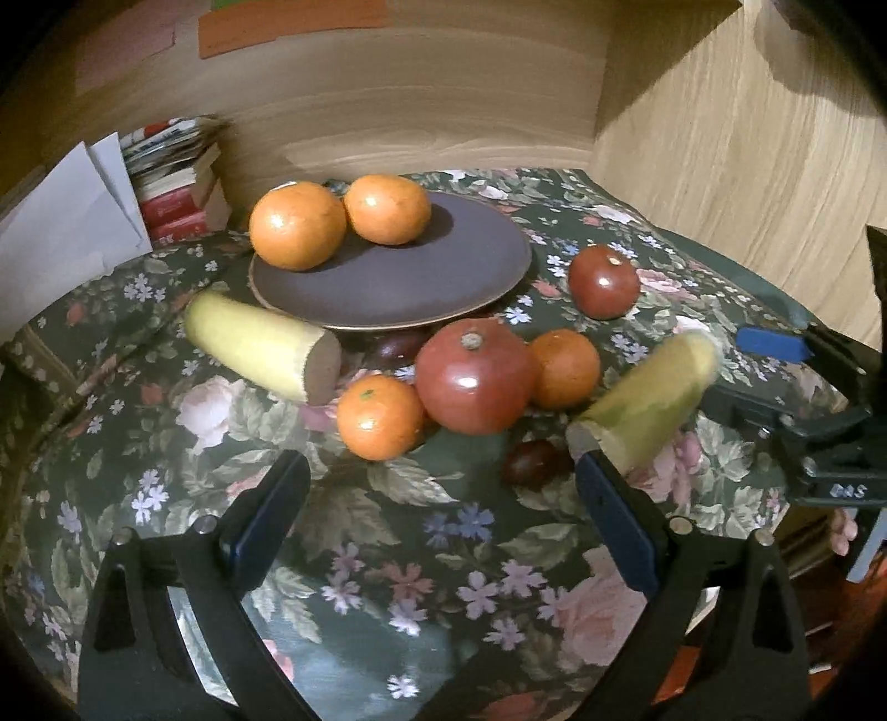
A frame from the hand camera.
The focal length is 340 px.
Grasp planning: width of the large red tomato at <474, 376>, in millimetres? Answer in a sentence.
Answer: The width across the large red tomato at <474, 376> works out to 45 mm.
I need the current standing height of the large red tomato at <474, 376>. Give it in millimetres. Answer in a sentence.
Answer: The large red tomato at <474, 376> stands 36 mm high.
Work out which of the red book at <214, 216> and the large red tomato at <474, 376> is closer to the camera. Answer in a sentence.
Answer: When the red book at <214, 216> and the large red tomato at <474, 376> are compared by distance to the camera, the closer is the large red tomato.
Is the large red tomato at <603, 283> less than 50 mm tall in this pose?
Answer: Yes.
